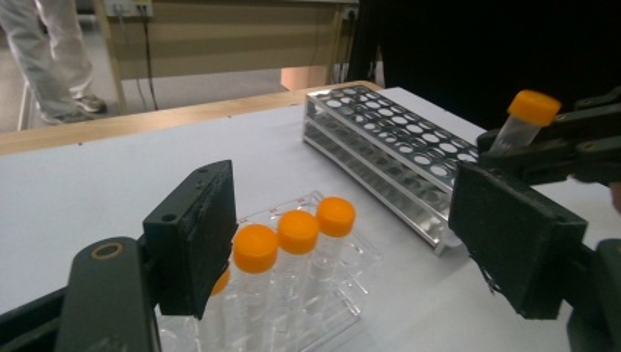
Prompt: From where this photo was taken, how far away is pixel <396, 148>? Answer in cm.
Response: Around 32.8 cm.

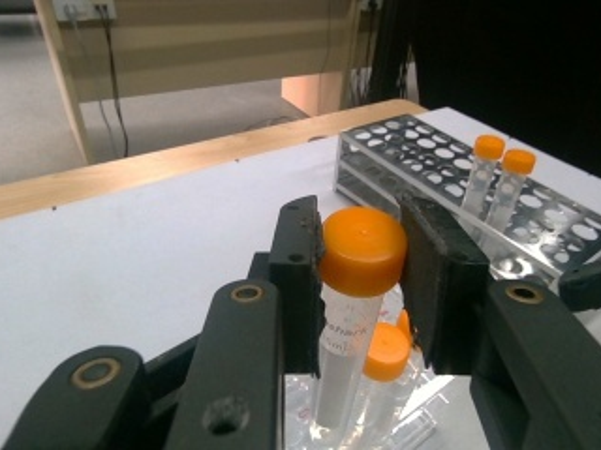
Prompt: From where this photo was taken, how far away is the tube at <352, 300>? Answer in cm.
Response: Around 10.0 cm.

